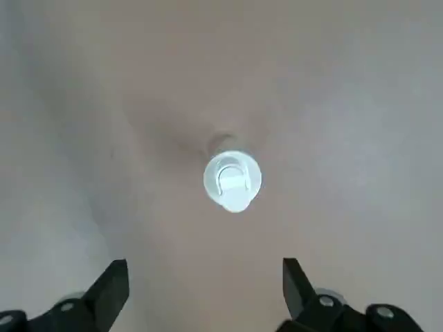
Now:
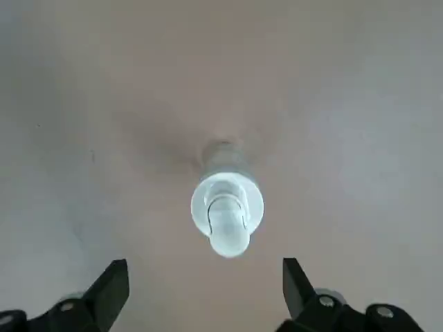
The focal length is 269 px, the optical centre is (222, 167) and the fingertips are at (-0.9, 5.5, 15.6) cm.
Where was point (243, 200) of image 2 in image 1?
[246, 170]
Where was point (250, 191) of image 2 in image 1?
[251, 165]
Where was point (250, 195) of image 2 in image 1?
[251, 167]
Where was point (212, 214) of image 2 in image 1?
[222, 180]
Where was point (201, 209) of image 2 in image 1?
[212, 181]
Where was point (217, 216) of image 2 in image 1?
[226, 181]
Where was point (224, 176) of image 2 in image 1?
[229, 154]
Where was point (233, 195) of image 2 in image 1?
[238, 165]
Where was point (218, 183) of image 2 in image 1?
[225, 159]
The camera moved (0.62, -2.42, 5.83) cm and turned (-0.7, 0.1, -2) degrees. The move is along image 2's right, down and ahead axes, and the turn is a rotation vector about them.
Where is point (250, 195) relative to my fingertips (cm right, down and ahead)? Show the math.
In image 1: (251, 167)
Lens distortion: small
With the camera's turn undone = (251, 167) rotated by (0.7, -0.1, 2) degrees = (251, 165)
Parallax in y = 165 - 195 = -30 px
Pixels from centre = 165 - 167 = -2 px
Depth = (focal length * move down - pixels from centre * move ahead) / parallax = (269 * (-2.42) - (-2) * 5.83) / (-30) = (-650.98 - (-11.66)) / (-30) = -639.32 / (-30) = 21.3 cm
Right of the camera = (x - centre x) * depth / focal length = (250 - 222) * 21.3 / 269 = 2.2 cm
Down from the camera = (y - centre y) * depth / focal length = (195 - 167) * 21.3 / 269 = 2.2 cm
From the fingertips = (right, down, depth) - fingertips = (2.2, 2.2, 21.3) - (-0.9, 5.5, 15.6) = (3.1, -3.3, 5.7) cm
Would the fingertips close on that exact spot? no
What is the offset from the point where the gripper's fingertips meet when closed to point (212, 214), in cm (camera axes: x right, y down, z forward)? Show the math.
In image 1: (222, 180)
Lens distortion: small
With the camera's turn undone = (222, 180) rotated by (0.7, -0.1, 2) degrees = (221, 177)
Parallax in y = 177 - 214 = -37 px
Pixels from centre = 177 - 167 = 10 px
Depth = (focal length * move down - pixels from centre * move ahead) / parallax = (269 * (-2.42) - 10 * 5.83) / (-37) = (-650.98 - 58.3) / (-37) = -709.28 / (-37) = 19.2 cm
Right of the camera = (x - centre x) * depth / focal length = (212 - 222) * 19.2 / 269 = -0.7 cm
Down from the camera = (y - centre y) * depth / focal length = (214 - 167) * 19.2 / 269 = 3.4 cm
From the fingertips = (right, down, depth) - fingertips = (-0.7, 3.4, 19.2) - (-0.9, 5.5, 15.6) = (0.2, -2.1, 3.6) cm
Would the fingertips close on that exact spot? no
